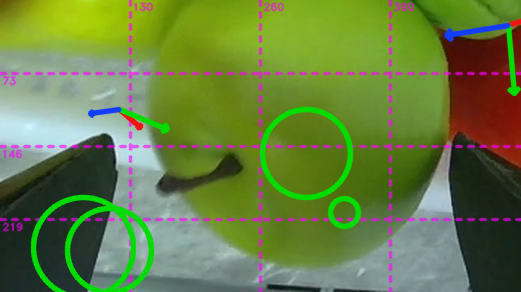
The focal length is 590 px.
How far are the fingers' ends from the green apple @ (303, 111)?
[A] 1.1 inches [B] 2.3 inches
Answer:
[A]
